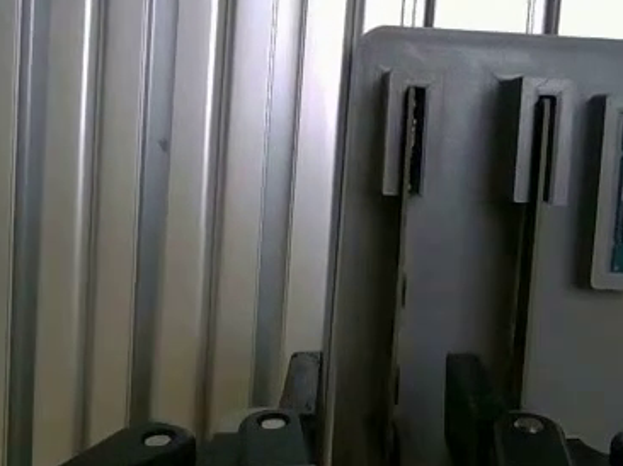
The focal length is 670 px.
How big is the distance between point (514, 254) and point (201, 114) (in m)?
0.108

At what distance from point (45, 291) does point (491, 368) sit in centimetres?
14.5

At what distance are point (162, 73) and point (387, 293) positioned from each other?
3.94 inches

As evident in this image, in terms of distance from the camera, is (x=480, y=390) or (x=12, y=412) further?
(x=12, y=412)

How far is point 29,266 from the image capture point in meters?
0.222

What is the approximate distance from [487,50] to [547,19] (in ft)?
0.085

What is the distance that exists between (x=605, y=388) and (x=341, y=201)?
0.102m

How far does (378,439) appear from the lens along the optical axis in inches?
8.65

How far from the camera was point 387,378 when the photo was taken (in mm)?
215

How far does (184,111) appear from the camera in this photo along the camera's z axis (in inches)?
8.36

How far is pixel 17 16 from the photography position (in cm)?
20.9

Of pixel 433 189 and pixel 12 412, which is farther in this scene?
pixel 12 412

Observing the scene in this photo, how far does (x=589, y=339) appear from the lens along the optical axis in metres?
0.210

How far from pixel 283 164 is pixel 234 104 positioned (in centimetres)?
2.5

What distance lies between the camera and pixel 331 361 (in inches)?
8.67

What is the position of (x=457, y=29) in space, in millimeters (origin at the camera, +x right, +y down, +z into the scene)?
(45, -62, 199)

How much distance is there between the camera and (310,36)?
0.682 ft

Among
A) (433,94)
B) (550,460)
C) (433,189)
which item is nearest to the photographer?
(550,460)

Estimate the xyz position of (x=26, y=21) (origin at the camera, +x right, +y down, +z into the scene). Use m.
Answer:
(-0.091, -0.068, 0.211)

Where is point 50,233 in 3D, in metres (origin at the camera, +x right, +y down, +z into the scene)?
(-0.084, 0.000, 0.218)

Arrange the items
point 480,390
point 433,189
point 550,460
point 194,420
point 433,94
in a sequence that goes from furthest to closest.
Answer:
point 194,420 → point 433,189 → point 433,94 → point 480,390 → point 550,460

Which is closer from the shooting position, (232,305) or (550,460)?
(550,460)

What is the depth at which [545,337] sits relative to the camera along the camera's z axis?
211 millimetres
